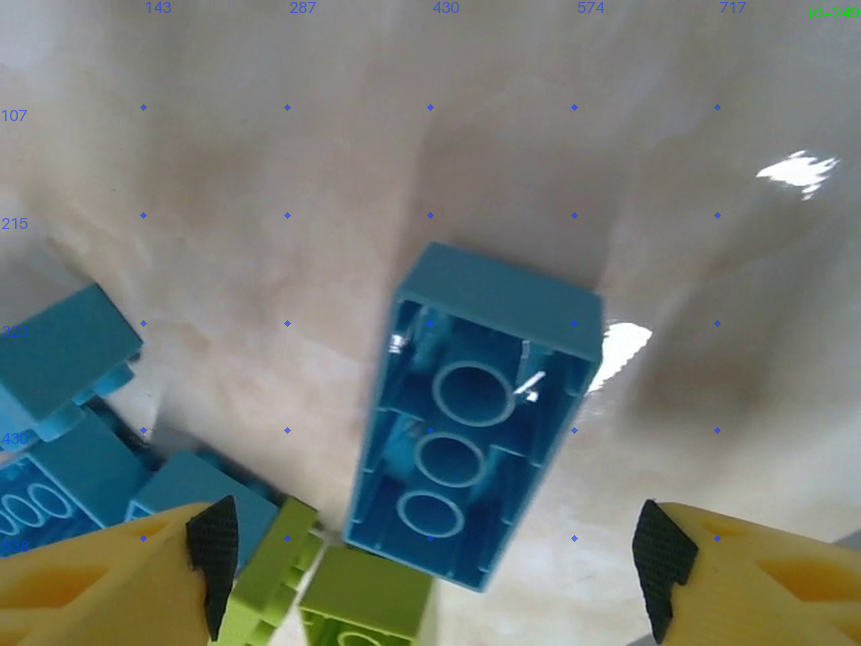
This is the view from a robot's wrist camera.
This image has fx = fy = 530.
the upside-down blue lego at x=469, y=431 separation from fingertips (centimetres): 1.8
